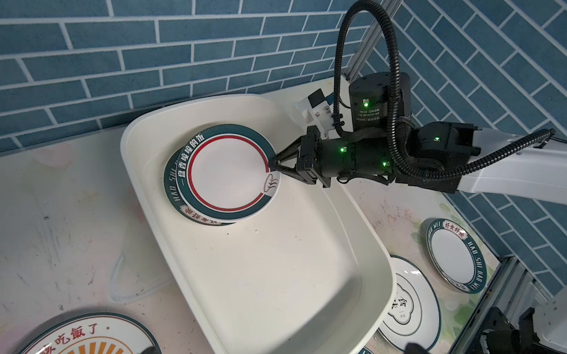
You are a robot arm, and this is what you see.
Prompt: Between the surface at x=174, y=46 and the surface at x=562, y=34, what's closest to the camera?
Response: the surface at x=174, y=46

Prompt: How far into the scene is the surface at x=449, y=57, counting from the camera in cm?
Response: 70.7 centimeters

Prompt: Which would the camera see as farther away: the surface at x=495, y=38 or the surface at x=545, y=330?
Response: the surface at x=495, y=38

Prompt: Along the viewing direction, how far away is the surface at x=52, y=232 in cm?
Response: 36.1 centimeters

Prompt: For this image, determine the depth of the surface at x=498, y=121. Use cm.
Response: 65.5 centimeters

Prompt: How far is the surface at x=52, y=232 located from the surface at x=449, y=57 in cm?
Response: 93.7 centimeters

